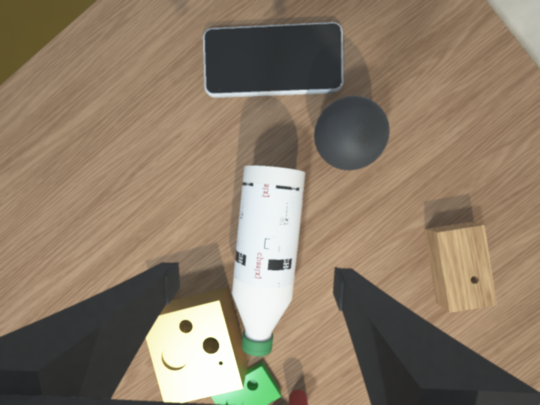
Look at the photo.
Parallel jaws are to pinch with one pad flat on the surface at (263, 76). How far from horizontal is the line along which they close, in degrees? 90 degrees
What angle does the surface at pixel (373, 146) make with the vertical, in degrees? 52 degrees
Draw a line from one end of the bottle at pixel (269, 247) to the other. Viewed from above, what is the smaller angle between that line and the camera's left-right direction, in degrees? 84 degrees
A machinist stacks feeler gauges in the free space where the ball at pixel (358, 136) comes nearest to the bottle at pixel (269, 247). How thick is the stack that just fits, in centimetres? 2 centimetres
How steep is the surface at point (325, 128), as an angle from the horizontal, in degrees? 53 degrees
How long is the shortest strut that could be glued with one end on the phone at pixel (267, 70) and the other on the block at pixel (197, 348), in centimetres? 20 centimetres
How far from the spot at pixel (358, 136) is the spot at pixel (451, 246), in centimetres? 15 centimetres
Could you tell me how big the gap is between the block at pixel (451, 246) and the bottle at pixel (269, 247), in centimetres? 13 centimetres
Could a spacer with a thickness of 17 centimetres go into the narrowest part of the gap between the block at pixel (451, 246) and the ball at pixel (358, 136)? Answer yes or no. no
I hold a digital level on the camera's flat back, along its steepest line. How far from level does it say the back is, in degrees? 3 degrees
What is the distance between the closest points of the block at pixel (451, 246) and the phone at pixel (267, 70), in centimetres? 17 centimetres
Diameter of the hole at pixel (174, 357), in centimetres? 3 centimetres
